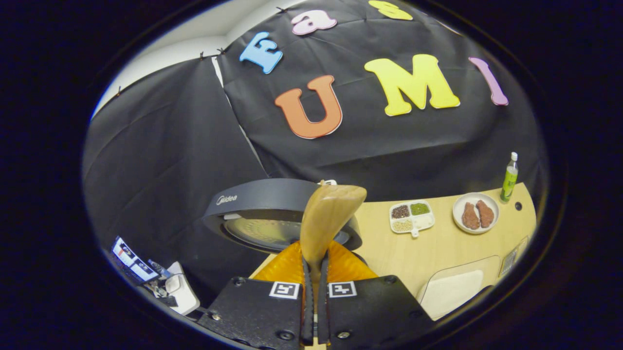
the spot at 409,84 depth (from camera) (centimeters): 43
estimated depth of the spot at 282,88 (centimeters): 62
the spot at 358,116 z distance from camera (centimeters): 59
nearer the camera, the spot at 418,139 or the spot at 297,185: spot at 297,185
estimated 3D distance, the spot at 297,185 to the spot at 358,116 (centimeters): 57
